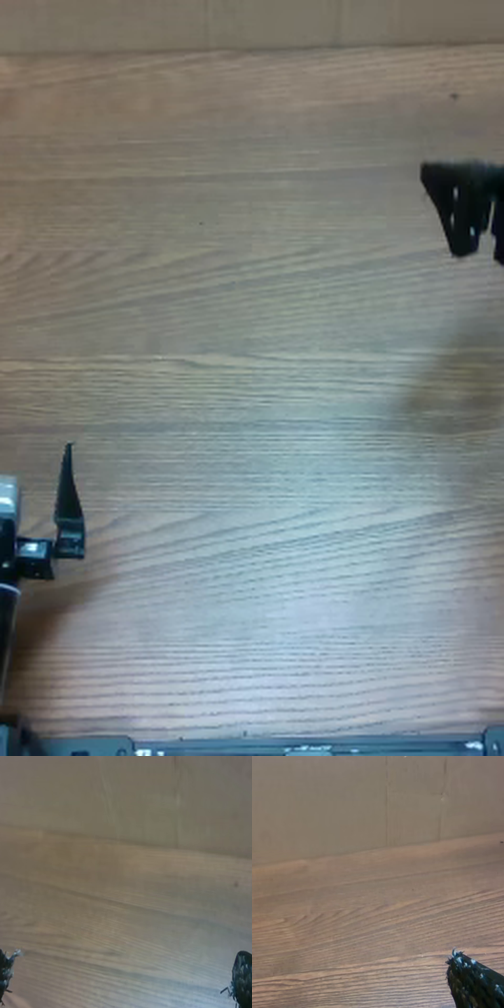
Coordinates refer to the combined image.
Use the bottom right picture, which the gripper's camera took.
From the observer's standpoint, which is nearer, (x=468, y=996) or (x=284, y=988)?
(x=468, y=996)

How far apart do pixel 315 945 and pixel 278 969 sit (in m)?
0.061

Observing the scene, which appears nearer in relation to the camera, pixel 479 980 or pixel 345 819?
pixel 479 980

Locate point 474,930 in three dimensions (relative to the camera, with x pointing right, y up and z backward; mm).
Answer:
(137, -70, -355)

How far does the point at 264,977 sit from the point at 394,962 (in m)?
0.171

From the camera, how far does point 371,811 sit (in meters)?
0.586

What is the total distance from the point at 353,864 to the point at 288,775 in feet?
0.842

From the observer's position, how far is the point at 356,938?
13.40 inches

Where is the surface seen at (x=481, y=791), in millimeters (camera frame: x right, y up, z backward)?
(262, 232, -629)

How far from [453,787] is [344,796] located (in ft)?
0.902

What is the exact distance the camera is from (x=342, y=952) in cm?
31.6

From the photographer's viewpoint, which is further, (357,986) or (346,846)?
(346,846)

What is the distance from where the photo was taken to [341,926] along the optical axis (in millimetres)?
362

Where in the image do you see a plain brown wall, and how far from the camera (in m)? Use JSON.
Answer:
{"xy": [327, 805], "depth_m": 0.552}

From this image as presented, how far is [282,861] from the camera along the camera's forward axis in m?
0.590

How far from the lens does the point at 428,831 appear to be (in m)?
0.649

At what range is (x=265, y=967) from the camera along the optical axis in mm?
291

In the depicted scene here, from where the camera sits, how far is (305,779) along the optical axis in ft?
1.681
